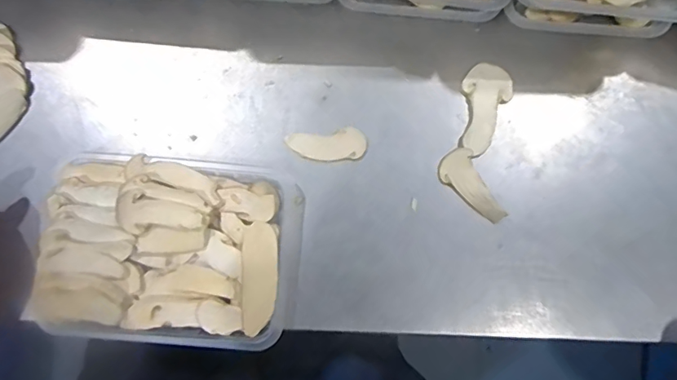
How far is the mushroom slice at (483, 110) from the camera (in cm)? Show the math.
Edges: (498, 66), (460, 146)
Actual span: about 7.2 cm
Apparent span = sqrt((498 - 460)^2 + (146 - 66)^2) = 89 px
Focal length: about 490 px
Depth = focal length * actual span / apparent span = 490 * 7.2 / 89 = 39.6 cm
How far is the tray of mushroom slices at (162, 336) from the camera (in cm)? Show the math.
Edges: (26, 302), (294, 300)
Actual span: about 20.1 cm
Apparent span = sqrt((294 - 26)^2 + (302 - 300)^2) = 268 px
Depth = focal length * actual span / apparent span = 490 * 20.1 / 268 = 36.8 cm
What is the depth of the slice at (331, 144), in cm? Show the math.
Edges: (289, 148), (367, 141)
Actual span: about 6.4 cm
Apparent span = sqrt((367 - 289)^2 + (148 - 141)^2) = 78 px
Depth = focal length * actual span / apparent span = 490 * 6.4 / 78 = 40.2 cm
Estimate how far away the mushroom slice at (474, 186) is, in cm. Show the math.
Edges: (453, 149), (495, 223)
Actual span: about 6.7 cm
Apparent span = sqrt((495 - 453)^2 + (223 - 149)^2) = 85 px
Depth = focal length * actual span / apparent span = 490 * 6.7 / 85 = 38.6 cm
